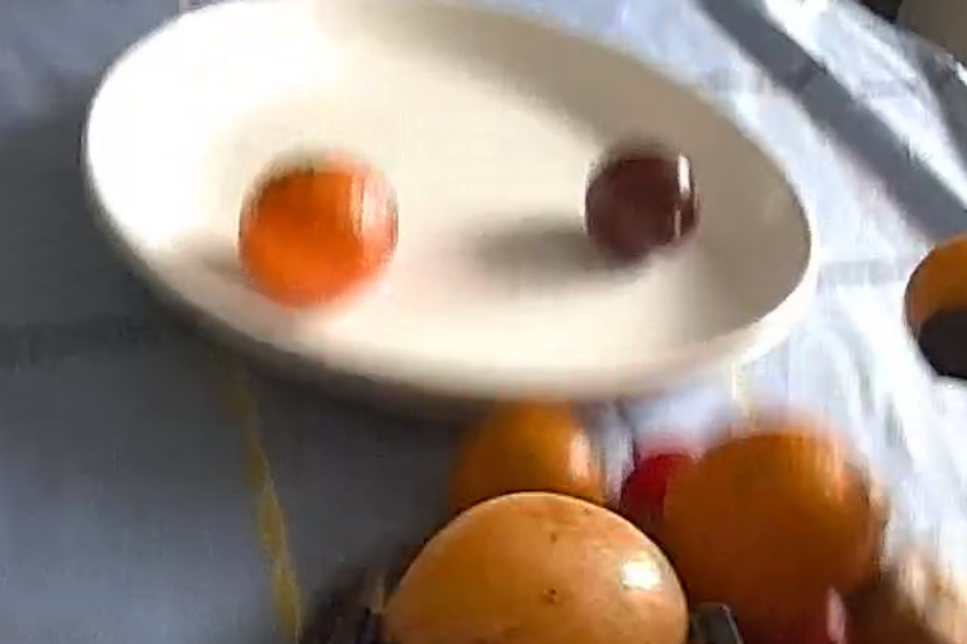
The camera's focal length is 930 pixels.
Pushing the dark plum from its left side in the image, would it travel toward the middle or the edge of the photo? -> the edge
Raising the minimum range of a depth filter until one of the round yellow-brown fruit at pixel (539,634) or the small tangerine at pixel (320,234) is dropped, which goes first? -> the round yellow-brown fruit
After rotating the image a quarter turn to the left, would the round yellow-brown fruit at pixel (539,634) sit above or below the small tangerine at pixel (320,234)? -> above
If the dark plum were picked up and set down right beside the round yellow-brown fruit at pixel (539,634), would it have moved mostly toward the camera or away from the camera? -> toward the camera
If the image were flipped vertically, which would be further left, the small tangerine at pixel (320,234) or the dark plum? -> the small tangerine
